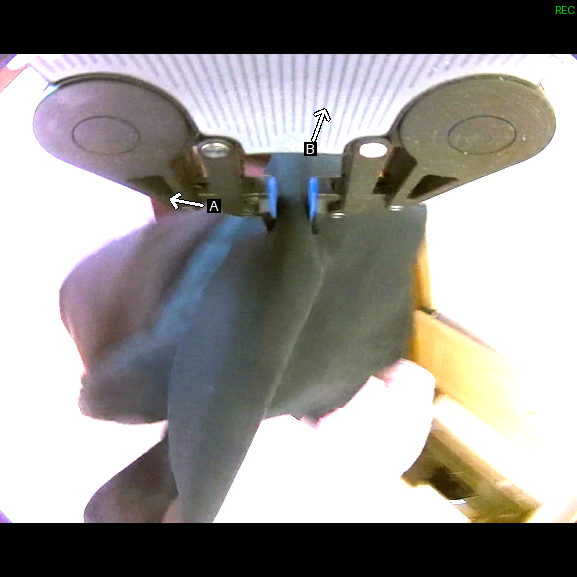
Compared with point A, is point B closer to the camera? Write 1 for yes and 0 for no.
1
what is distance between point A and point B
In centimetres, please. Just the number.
6.3
